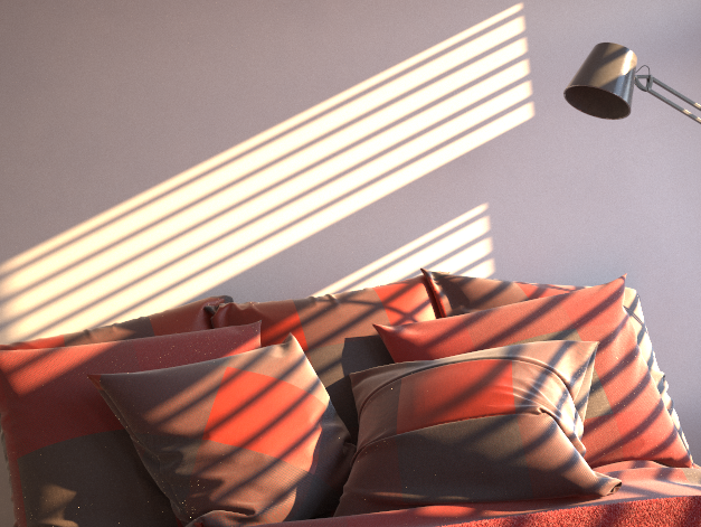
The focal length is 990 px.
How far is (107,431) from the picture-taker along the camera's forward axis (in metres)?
2.40

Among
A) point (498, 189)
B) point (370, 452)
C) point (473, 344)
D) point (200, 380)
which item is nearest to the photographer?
point (370, 452)

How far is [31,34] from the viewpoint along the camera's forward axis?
3.05 m

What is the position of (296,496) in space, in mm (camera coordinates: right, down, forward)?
(-122, 530, 2236)

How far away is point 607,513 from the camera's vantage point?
5.28 feet

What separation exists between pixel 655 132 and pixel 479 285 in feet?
3.00

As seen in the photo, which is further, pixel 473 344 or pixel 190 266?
pixel 190 266

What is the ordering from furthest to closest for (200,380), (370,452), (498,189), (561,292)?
(498,189) > (561,292) > (200,380) > (370,452)

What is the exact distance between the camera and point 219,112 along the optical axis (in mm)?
3145

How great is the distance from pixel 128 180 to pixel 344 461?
48.0 inches

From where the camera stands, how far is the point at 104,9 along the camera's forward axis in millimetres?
3092

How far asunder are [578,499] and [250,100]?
1.67m

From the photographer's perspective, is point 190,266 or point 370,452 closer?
point 370,452

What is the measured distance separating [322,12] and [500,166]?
760 mm

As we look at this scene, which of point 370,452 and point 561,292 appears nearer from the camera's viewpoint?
point 370,452

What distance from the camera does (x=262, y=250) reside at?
10.4 feet

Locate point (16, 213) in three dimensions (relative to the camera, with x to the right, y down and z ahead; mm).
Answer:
(-1014, -151, 3036)

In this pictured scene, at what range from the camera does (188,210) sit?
312 centimetres

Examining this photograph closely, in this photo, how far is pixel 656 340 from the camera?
3380 millimetres

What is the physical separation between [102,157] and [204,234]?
39 cm

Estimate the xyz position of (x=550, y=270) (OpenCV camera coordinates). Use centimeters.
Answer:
(67, 2, 332)

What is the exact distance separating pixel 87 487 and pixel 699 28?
2509 millimetres

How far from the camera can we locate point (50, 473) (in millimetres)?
2332
